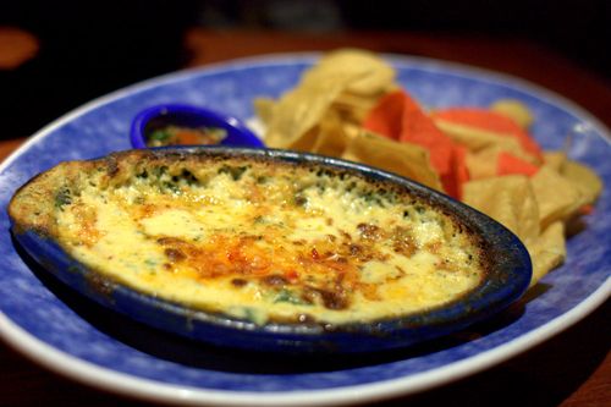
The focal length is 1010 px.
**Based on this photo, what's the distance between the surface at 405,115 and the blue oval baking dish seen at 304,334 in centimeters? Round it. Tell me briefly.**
Straight line: 21 cm.

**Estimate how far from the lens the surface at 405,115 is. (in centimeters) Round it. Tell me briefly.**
The depth is 53 cm.

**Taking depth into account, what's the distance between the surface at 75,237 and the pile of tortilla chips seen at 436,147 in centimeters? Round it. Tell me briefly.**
Close to 21 cm.

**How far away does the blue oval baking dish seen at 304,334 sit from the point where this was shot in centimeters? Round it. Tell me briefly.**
The camera is 35 cm from the blue oval baking dish seen at 304,334.

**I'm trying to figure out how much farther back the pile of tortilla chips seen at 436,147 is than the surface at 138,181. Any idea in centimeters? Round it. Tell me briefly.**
My estimate is 10 cm.

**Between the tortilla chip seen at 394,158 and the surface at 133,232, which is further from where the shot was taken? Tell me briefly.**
The tortilla chip seen at 394,158, it's more distant.

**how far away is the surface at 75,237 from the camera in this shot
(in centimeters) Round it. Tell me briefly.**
About 38 cm.

